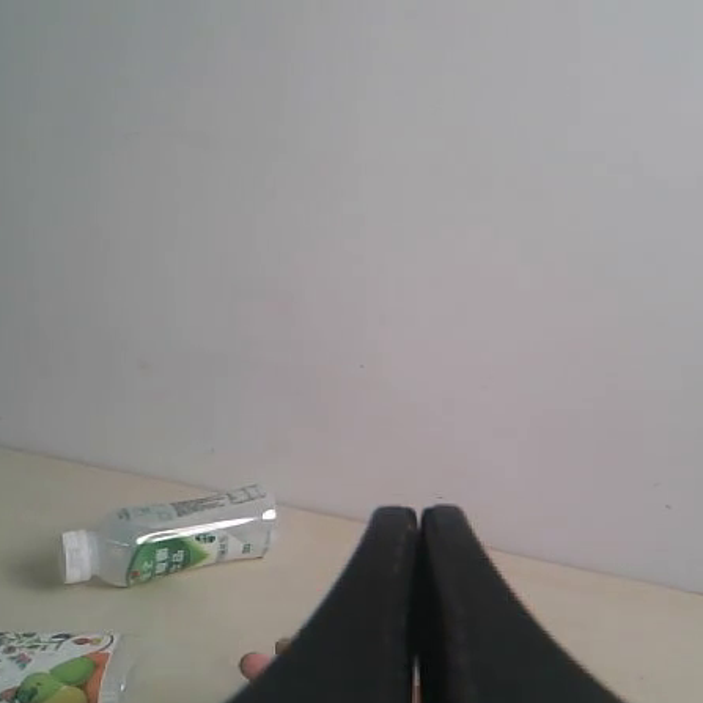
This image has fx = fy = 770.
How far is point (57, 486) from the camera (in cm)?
79.3
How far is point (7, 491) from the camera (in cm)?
77.3
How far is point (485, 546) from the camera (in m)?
0.760
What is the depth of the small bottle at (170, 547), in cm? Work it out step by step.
True size ≈ 5.7 cm
Edges: (161, 504), (175, 572)
Size in pixels = √((175 − 161)² + (572 − 504)²) = 69 px
Depth = focal length × true size ÷ size in pixels = 770 × 5.7 ÷ 69 = 63.6 cm
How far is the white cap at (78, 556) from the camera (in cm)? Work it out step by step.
True size ≈ 4.1 cm
Edges: (78, 530), (78, 582)
Size in pixels = 582 − 530 = 52 px
Depth = focal length × true size ÷ size in pixels = 770 × 4.1 ÷ 52 = 60.7 cm
